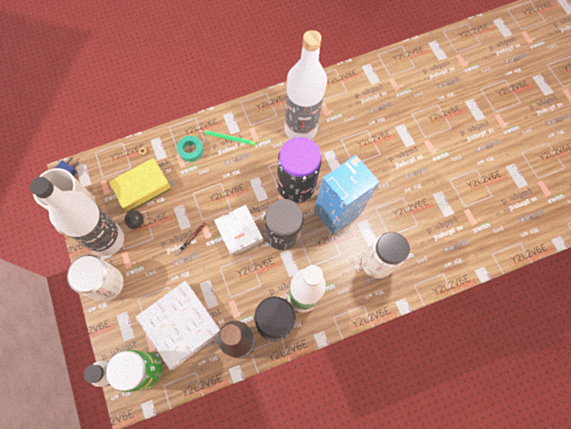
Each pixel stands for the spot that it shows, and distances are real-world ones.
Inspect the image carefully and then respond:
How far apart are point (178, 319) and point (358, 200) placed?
1.350ft

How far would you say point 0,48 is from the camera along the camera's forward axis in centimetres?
198.2

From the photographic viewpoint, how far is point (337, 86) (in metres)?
1.091

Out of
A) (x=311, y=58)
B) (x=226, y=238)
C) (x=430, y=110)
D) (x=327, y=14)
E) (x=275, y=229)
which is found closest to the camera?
(x=311, y=58)

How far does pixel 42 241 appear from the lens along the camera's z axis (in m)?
1.699

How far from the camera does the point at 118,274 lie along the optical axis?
89.4cm

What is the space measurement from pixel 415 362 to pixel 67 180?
4.202ft

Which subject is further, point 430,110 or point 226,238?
point 430,110

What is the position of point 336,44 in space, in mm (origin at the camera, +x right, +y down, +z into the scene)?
(227, -756, 2036)

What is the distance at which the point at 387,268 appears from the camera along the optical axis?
0.849 meters

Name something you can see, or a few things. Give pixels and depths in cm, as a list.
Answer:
- jar (386,254): 82.2 cm
- pen (228,137): 102.8 cm
- bottle (234,338): 67.2 cm

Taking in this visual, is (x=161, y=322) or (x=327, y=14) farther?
(x=327, y=14)

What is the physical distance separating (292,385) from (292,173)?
3.209 ft

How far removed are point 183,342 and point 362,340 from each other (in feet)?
3.048

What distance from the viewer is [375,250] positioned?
835 millimetres

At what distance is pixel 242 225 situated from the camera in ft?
3.090

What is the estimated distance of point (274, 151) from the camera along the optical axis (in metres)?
1.031

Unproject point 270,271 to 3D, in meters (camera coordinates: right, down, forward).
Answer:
(-0.032, 0.120, 0.940)
